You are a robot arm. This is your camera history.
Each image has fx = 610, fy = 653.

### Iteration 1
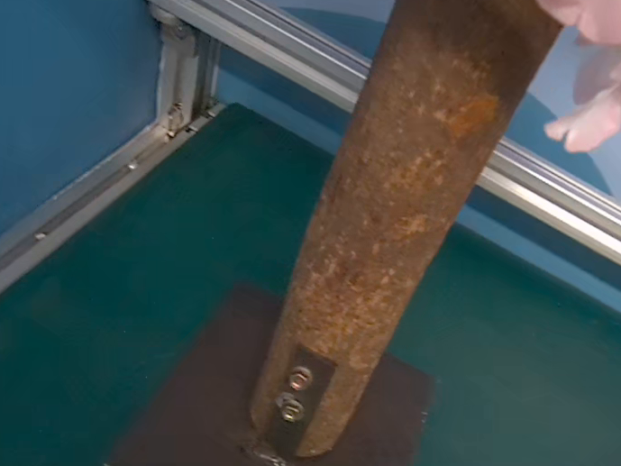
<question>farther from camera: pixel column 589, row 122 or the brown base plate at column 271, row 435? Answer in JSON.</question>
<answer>{"estimate": "brown base plate at column 271, row 435"}</answer>

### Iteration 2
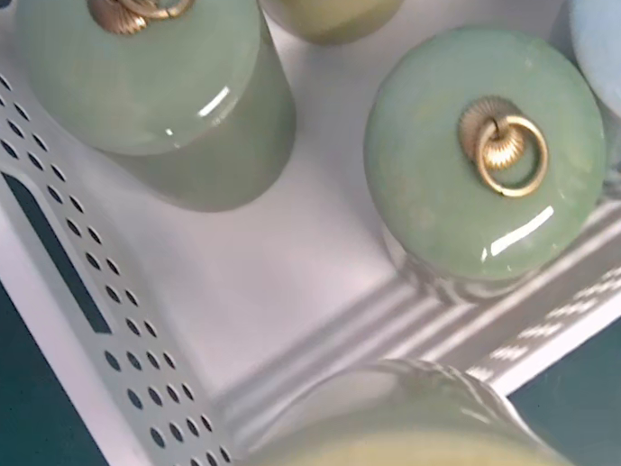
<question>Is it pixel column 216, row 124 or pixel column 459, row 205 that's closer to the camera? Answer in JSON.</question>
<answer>{"estimate": "pixel column 459, row 205"}</answer>
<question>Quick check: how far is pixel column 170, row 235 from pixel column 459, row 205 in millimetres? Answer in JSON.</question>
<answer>{"estimate_mm": 154}</answer>
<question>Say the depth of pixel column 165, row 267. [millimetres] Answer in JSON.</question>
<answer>{"estimate_mm": 293}</answer>
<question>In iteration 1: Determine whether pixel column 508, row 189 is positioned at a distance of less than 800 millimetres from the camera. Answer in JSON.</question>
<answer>{"estimate": true}</answer>

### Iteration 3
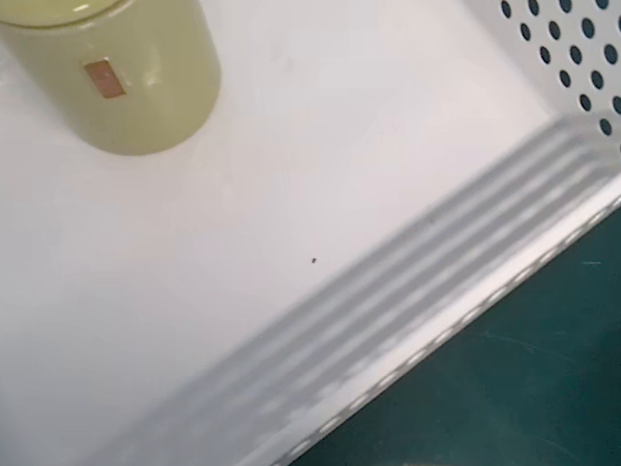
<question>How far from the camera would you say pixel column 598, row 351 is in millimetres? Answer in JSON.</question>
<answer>{"estimate_mm": 253}</answer>
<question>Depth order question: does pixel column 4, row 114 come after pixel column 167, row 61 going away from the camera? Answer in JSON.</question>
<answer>{"estimate": true}</answer>
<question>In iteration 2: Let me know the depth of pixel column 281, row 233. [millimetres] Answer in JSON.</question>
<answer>{"estimate_mm": 288}</answer>
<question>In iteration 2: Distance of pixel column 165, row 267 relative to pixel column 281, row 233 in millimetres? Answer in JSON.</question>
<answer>{"estimate_mm": 54}</answer>
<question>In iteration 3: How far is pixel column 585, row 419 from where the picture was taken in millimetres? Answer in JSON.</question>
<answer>{"estimate_mm": 244}</answer>
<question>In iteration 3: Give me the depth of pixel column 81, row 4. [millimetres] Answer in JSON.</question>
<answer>{"estimate_mm": 238}</answer>
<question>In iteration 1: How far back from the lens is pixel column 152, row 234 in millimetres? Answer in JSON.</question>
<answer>{"estimate_mm": 405}</answer>
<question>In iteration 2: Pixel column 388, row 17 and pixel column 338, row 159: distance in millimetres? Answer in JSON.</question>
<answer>{"estimate_mm": 65}</answer>
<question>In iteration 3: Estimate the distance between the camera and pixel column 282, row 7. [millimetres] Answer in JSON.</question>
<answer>{"estimate_mm": 332}</answer>
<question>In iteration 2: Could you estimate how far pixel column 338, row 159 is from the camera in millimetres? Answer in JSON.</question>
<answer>{"estimate_mm": 289}</answer>
